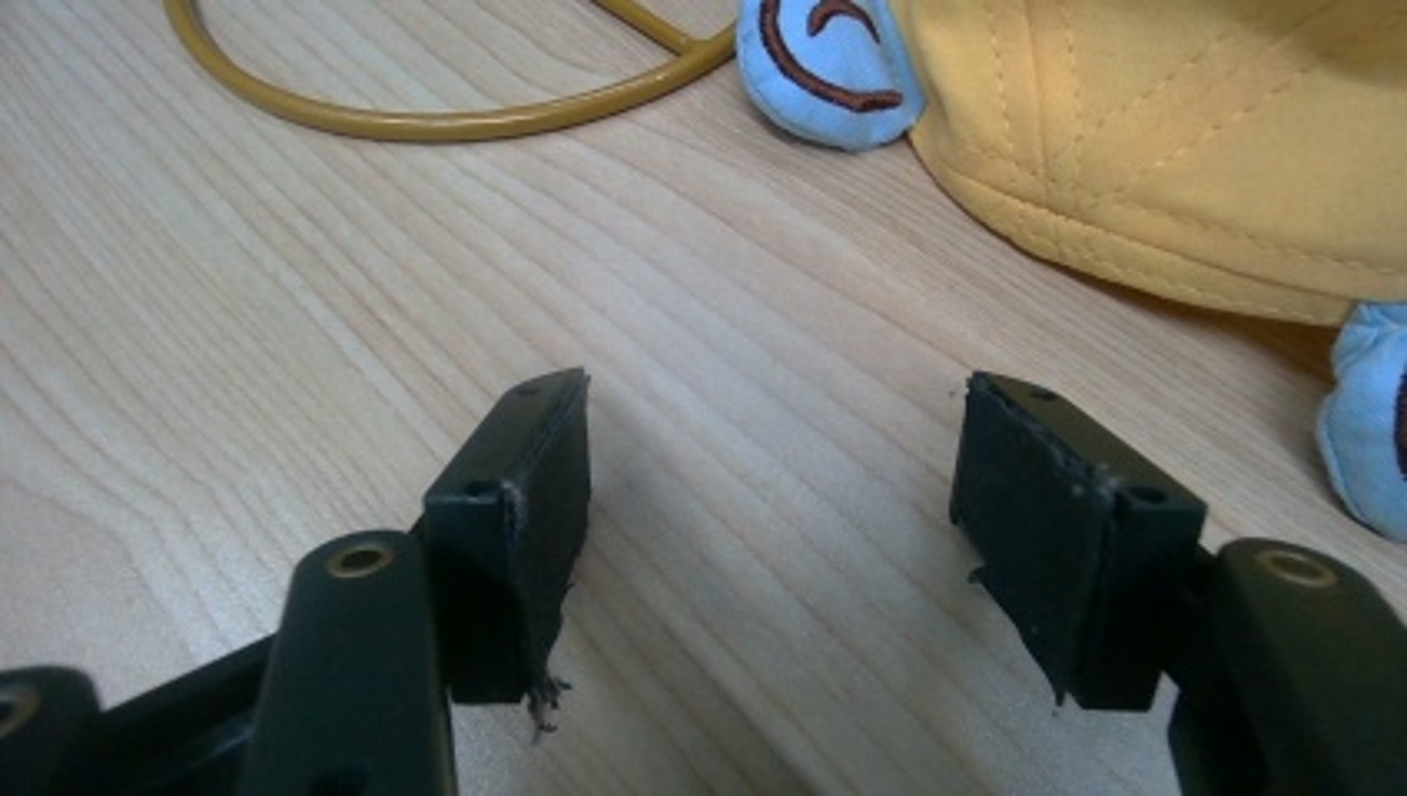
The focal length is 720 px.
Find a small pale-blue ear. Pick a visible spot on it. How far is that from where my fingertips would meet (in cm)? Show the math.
Where the fingertips would meet: at (759, 439), depth ≈ 11.2 cm
Small pale-blue ear: at (1365, 406), depth ≈ 9.9 cm
Ahead = object depth - fingertip depth = 9.9 - 11.2 = -1.3 cm
Right of the fingertips ≈ 8.2 cm
Down from the fingertips ≈ -0.5 cm
Distance = √(ahead² + right² + down²) = √((-1.3)² + 8.2² + (-0.5)²) = 8.3 cm
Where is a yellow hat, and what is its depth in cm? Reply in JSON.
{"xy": [1166, 137], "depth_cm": 11.1}
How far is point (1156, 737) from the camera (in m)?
0.09
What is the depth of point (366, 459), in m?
0.11
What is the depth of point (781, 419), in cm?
11.6
